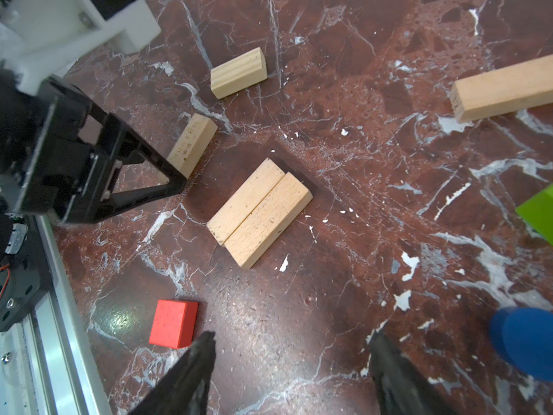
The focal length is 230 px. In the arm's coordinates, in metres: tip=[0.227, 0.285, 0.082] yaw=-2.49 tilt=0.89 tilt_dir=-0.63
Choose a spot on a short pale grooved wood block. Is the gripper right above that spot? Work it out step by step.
Short pale grooved wood block: at (267, 175)
Spot straight below the gripper: (323, 328)
Error right in the picture ≈ -0.036 m
Error up in the picture ≈ 0.108 m
Picture right, in the arm's axes = (cos(yaw), sin(yaw)) = (cos(-2.49), sin(-2.49)) = (-0.795, -0.606)
Picture up, in the arm's axes = (-sin(yaw), cos(yaw)) = (0.606, -0.795)
Move = error right × picture right + error up × picture up = -0.036 × (-0.795, -0.606) + 0.108 × (0.606, -0.795) = (0.094, -0.064) m
New position = tip + move = (0.227, 0.285) + (0.094, -0.064) = (0.321, 0.221) m
Distance to move = √(0.094² + (-0.064)²) = 0.114 m
Lined up (within 0.02 m)? 0.114 ≥ 0.02, so no
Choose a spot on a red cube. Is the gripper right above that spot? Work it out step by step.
Red cube: at (172, 327)
Spot straight below the gripper: (323, 328)
Error right in the picture ≈ -0.112 m
Error up in the picture ≈ 0.000 m
Picture right, in the arm's axes = (cos(yaw), sin(yaw)) = (cos(-2.49), sin(-2.49)) = (-0.795, -0.606)
Picture up, in the arm's axes = (-sin(yaw), cos(yaw)) = (0.606, -0.795)
Move = error right × picture right + error up × picture up = -0.112 × (-0.795, -0.606) + 0.000 × (0.606, -0.795) = (0.089, 0.068) m
New position = tip + move = (0.227, 0.285) + (0.089, 0.068) = (0.316, 0.353) m
Distance to move = √(0.089² + 0.068²) = 0.112 m
Lined up (within 0.02 m)? 0.112 ≥ 0.02, so no
